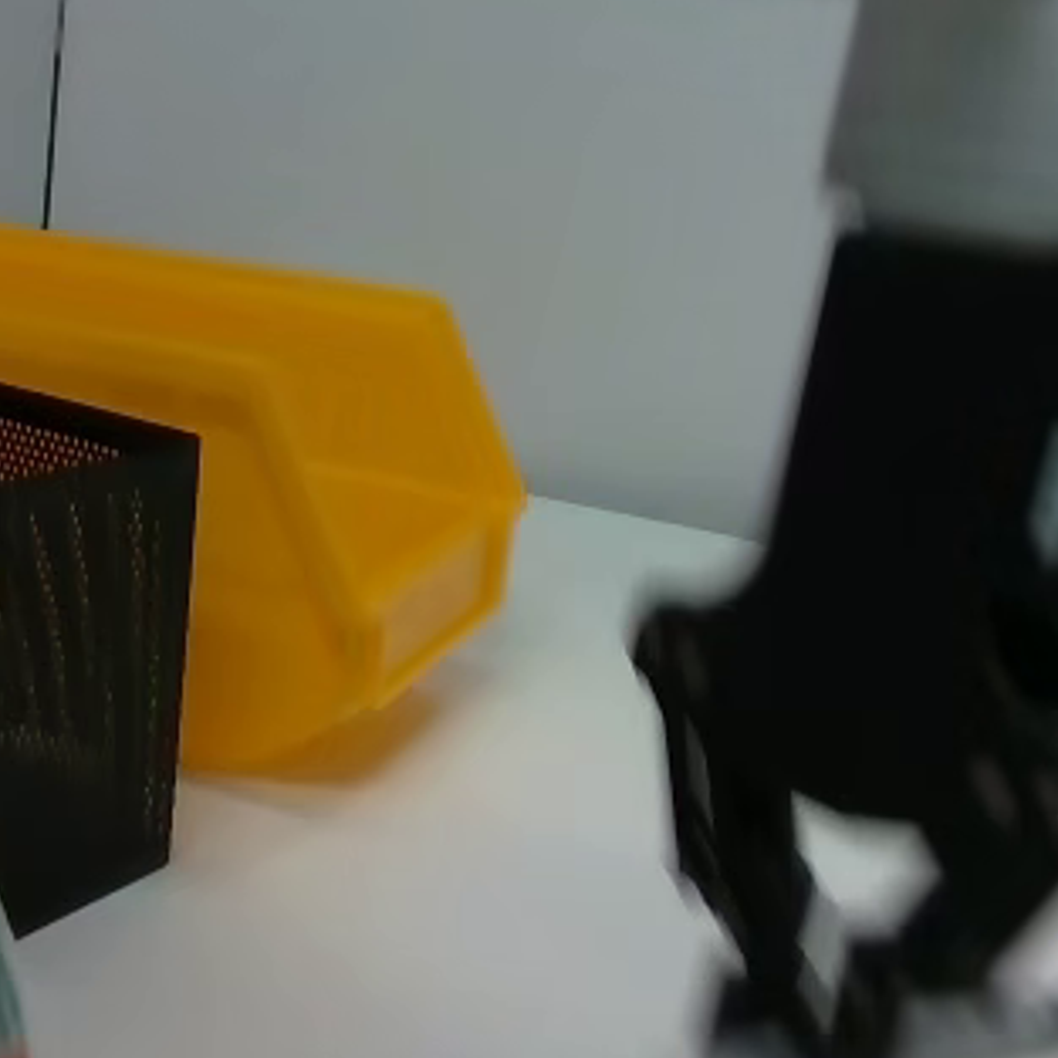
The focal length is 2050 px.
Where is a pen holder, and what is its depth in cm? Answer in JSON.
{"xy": [52, 616], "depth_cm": 45.2}
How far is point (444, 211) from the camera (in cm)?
90.8
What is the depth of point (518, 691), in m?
0.647
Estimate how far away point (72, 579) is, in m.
0.454
